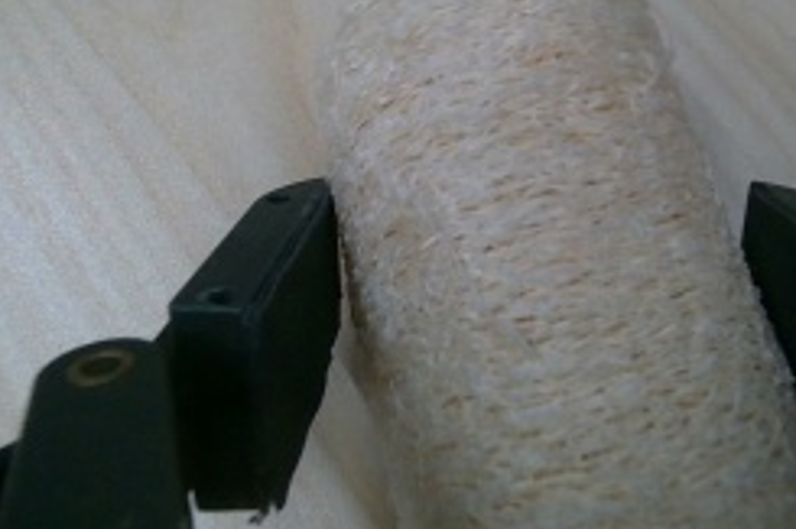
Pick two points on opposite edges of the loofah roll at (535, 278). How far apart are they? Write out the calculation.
Actual size ≈ 4.2 cm
Endpoints: (359, 318), (730, 235)
Size in pixels = √((730 − 359)² + (318 − 235)²) = 380 px
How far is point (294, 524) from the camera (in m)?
0.106
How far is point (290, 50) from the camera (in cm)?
12.6
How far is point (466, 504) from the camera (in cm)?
6.7
